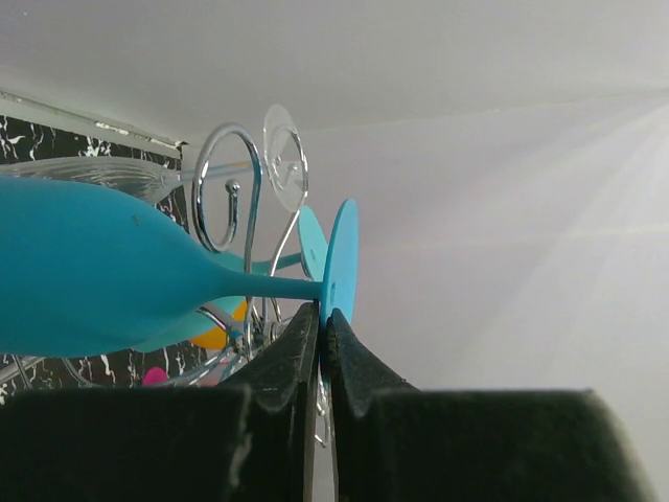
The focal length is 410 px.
Which of these two is further from the camera: the surface at 651,64, the surface at 144,261? The surface at 651,64.
Which of these two is further from the camera: the surface at 496,35, the surface at 396,313? The surface at 396,313.
Which of these two is further from the camera: the surface at 190,365, the surface at 139,408? The surface at 190,365.
What distance is there between the surface at 396,313 and the surface at 144,261, in centimetres? About 72.7 cm.
